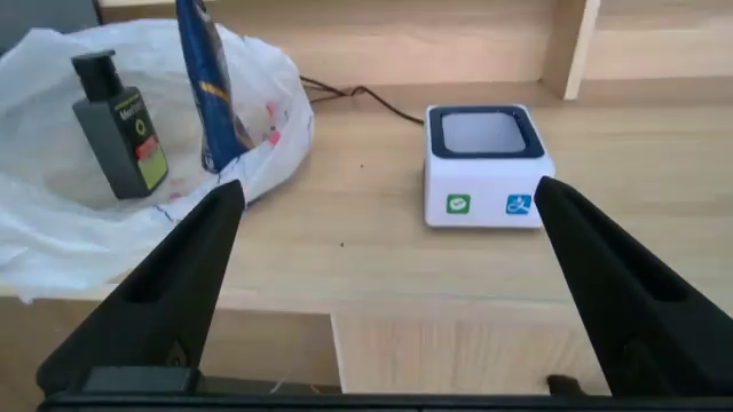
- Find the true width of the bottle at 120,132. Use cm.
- Approx. 6.1 cm
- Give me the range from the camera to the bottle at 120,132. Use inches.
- Approx. 13.8 in
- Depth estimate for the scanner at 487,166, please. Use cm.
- Approx. 29.1 cm
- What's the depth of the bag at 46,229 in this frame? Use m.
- Approx. 0.304 m
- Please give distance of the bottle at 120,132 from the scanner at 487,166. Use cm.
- Approx. 33.3 cm
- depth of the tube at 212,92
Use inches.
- Approx. 12.3 in
